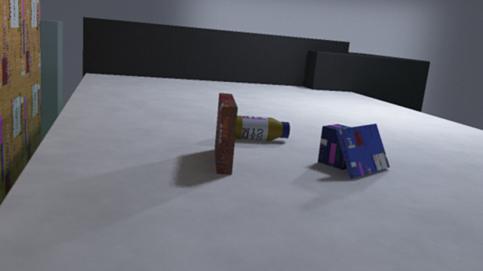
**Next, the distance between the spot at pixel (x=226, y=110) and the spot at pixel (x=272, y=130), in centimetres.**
22.8

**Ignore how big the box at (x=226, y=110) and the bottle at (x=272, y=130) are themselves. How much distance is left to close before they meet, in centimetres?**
6.5

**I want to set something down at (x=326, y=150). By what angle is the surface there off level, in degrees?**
90

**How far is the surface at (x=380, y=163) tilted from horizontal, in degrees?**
62

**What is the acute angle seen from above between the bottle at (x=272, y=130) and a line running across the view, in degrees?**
8

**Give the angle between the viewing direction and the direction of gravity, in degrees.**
77

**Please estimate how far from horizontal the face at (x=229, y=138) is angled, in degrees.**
90

